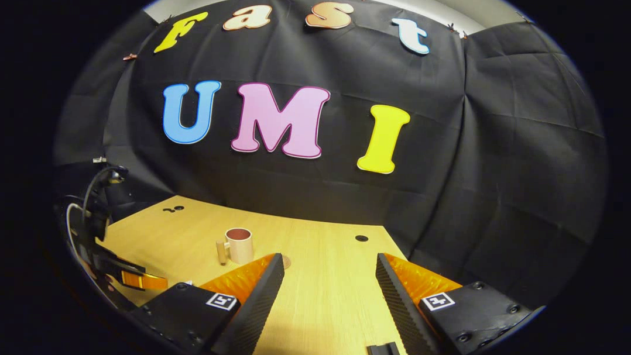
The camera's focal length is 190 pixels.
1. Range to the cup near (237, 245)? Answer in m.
0.437 m
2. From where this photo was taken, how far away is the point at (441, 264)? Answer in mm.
643 mm
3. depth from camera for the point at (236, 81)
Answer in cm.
60.8 cm
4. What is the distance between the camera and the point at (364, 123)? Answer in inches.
26.8 in
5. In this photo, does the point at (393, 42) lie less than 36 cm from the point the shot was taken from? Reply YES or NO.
NO
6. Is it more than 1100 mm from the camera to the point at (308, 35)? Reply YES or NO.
NO
